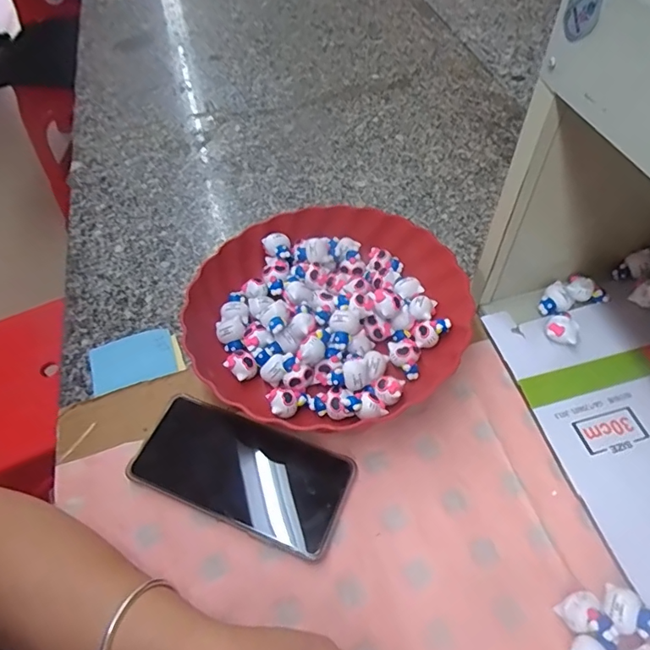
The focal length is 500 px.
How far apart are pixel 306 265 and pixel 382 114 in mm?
306

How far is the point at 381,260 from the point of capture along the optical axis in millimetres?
483

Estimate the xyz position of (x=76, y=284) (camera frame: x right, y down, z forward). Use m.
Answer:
(-0.256, -0.042, 0.509)

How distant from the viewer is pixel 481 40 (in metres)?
0.745

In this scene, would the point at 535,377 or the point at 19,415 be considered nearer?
the point at 535,377

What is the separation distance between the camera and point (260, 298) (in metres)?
0.469

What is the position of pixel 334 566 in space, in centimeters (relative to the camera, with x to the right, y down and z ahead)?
(0.7, 16.9, 34.9)

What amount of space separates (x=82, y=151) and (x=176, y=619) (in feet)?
1.840

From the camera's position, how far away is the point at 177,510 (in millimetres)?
373

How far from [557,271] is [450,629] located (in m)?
0.303

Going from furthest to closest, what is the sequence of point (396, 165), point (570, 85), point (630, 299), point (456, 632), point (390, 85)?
1. point (390, 85)
2. point (396, 165)
3. point (630, 299)
4. point (456, 632)
5. point (570, 85)

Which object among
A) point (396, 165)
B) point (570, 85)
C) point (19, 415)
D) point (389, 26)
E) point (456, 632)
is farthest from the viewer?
point (19, 415)

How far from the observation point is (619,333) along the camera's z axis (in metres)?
0.427

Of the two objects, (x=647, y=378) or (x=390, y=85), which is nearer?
(x=647, y=378)

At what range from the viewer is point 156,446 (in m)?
0.396

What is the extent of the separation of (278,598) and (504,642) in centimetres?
14.8

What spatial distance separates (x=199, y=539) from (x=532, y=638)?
23.1 cm

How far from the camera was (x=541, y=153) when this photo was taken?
12.55 inches

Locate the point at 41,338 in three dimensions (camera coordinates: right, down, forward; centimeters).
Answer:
(-48.3, 2.3, 84.4)

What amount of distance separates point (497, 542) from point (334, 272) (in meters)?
0.265

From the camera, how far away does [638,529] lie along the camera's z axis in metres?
0.342

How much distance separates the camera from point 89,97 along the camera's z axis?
0.695m
